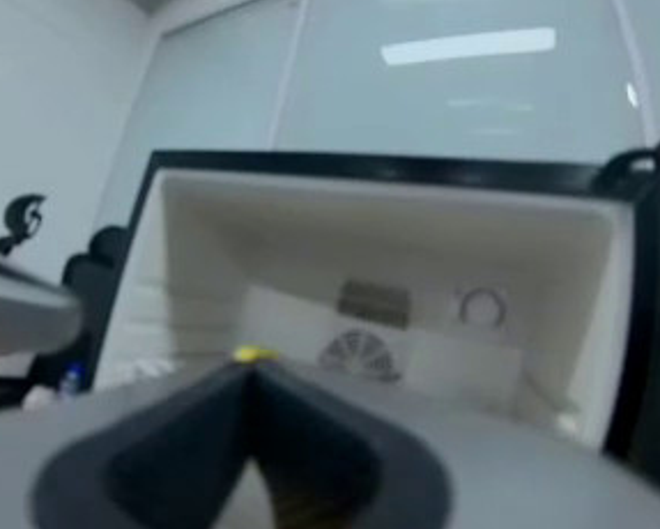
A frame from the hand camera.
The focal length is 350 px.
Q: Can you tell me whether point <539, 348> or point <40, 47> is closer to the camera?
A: Point <539, 348>
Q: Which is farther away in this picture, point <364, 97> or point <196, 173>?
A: Point <364, 97>
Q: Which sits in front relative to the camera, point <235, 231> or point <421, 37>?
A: Point <235, 231>
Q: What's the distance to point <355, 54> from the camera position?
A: About 1001 mm
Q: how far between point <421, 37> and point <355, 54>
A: About 218 mm
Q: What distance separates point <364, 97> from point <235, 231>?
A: About 739 mm
